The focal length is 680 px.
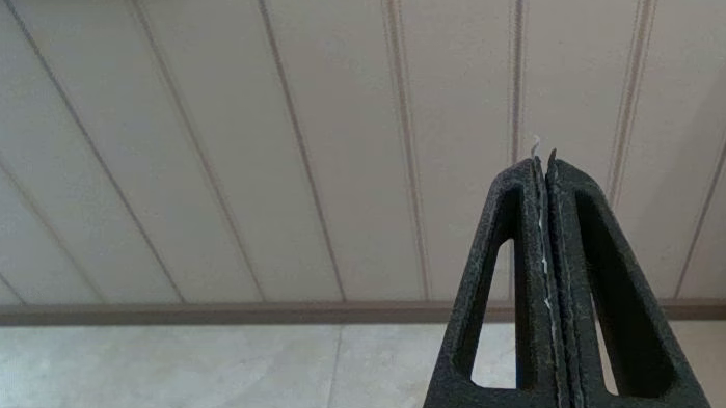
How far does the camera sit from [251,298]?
3.535 feet

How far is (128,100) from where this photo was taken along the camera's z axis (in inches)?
31.80

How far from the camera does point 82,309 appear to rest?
1.137 metres

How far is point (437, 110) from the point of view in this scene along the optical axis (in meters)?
0.760

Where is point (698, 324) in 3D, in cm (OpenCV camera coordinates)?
(51.2, 18.4, 98.3)

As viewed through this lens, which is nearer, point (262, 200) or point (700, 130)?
point (700, 130)

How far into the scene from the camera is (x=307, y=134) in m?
0.813

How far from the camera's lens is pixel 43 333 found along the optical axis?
115.4 cm

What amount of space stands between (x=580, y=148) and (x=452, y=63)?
190mm

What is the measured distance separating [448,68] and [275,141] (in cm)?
22.8

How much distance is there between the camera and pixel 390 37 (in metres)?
0.699

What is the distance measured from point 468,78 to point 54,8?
1.337 feet

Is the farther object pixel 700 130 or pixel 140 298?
pixel 140 298

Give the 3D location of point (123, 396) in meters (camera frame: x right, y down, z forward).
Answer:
(-0.330, 0.272, 1.055)

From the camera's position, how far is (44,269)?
1.070 m

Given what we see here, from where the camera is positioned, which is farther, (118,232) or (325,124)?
(118,232)

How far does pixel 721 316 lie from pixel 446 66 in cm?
61.7

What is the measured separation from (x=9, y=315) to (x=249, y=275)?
400 millimetres

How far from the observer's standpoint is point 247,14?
702 mm

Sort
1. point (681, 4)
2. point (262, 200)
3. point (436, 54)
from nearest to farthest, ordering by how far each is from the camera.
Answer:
point (681, 4)
point (436, 54)
point (262, 200)

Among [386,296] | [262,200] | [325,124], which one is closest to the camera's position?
[325,124]

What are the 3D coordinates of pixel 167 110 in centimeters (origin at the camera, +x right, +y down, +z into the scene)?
(-20.7, -10.4, 81.1)

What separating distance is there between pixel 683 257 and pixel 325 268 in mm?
501
